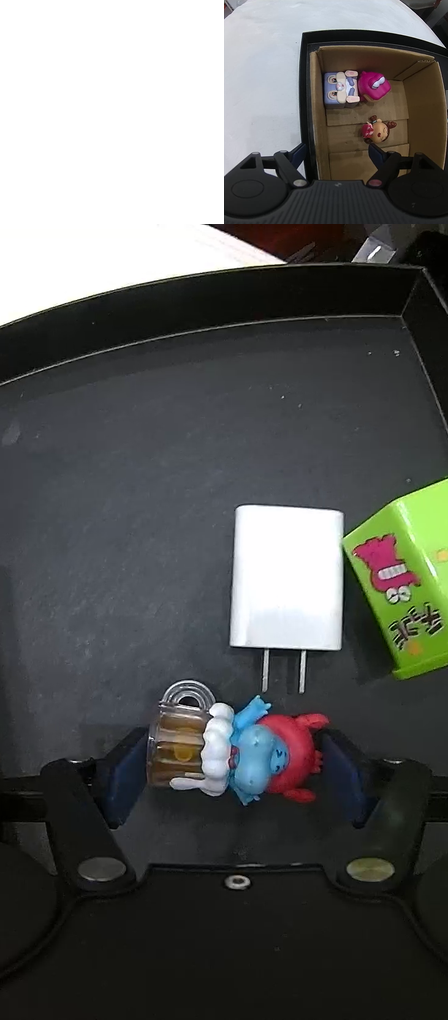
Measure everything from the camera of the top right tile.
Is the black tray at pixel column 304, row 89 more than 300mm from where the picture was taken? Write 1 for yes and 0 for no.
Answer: 0
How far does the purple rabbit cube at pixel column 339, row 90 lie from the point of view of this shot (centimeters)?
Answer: Roughly 15.9cm.
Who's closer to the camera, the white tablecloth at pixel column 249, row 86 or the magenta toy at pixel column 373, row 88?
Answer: The closer one is the magenta toy.
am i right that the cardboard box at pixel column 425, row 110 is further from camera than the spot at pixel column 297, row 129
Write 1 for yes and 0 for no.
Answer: 0
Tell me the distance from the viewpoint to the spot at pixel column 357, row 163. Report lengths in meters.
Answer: I'd estimate 0.192m.
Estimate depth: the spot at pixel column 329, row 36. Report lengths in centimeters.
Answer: It's 20.0cm away.
